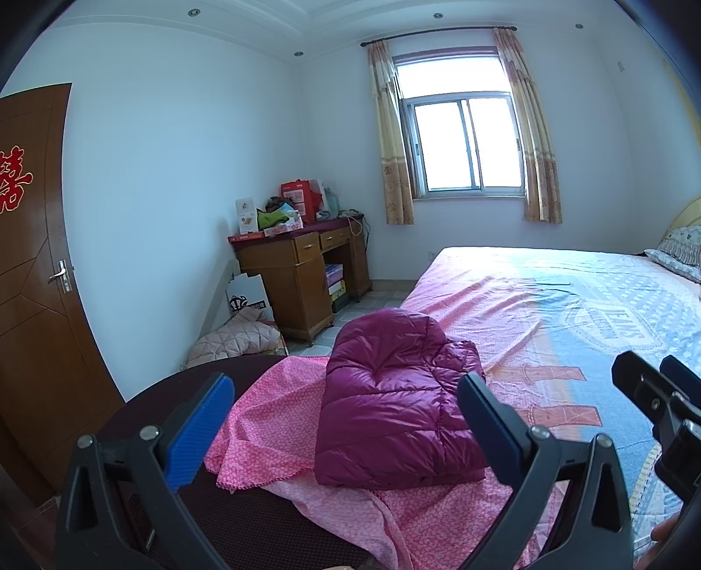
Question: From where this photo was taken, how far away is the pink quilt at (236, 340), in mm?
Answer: 1413

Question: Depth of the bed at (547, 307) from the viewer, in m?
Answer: 0.540

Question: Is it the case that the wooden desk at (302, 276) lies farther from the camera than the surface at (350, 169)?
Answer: no

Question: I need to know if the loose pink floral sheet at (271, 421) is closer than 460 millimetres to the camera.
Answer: yes

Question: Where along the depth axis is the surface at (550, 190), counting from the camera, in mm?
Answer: 1466

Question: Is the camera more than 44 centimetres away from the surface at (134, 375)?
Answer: yes

